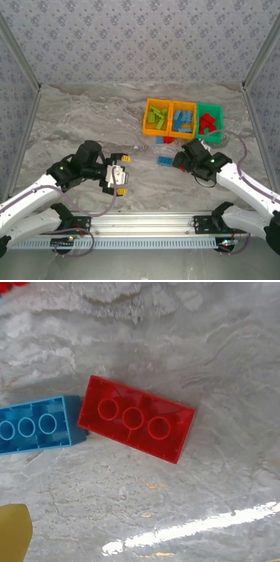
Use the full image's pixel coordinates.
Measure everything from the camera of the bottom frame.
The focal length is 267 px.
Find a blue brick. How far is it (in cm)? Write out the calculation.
Pixel: (27, 425)
Edge pixels: (31, 402), (39, 449)
Span in pixels = sqrt((39 - 31)^2 + (449 - 402)^2) = 48 px
Real span ≈ 3.1 cm
Distance from the camera = focal length * real span / span in pixels = 267 * 3.1 / 48 = 17.2 cm
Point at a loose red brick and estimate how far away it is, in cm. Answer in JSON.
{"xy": [135, 419], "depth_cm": 15.4}
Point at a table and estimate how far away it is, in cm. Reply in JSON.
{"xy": [266, 353], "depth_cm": 15.3}
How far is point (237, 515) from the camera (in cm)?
16.3
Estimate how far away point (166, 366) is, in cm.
16.7
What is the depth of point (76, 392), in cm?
18.4
